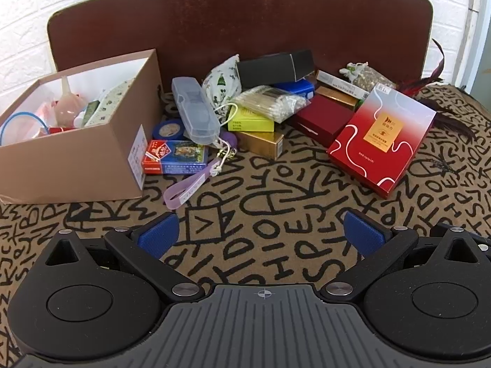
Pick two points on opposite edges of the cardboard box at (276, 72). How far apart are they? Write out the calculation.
Actual span ≈ 4.6 cm
Endpoints: (273, 53), (278, 83)
Span in pixels = √((278 - 273)² + (83 - 53)²) = 30 px
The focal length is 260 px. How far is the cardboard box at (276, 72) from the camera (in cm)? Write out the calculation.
Depth = focal length · actual span / span in pixels = 260 · 4.6 / 30 = 39.9 cm
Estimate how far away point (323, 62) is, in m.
0.520
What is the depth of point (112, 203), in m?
0.306
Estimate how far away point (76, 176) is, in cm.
27.1
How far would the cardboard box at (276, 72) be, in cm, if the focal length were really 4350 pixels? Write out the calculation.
Depth = focal length · actual span / span in pixels = 4350 · 4.6 / 30 = 667.0 cm
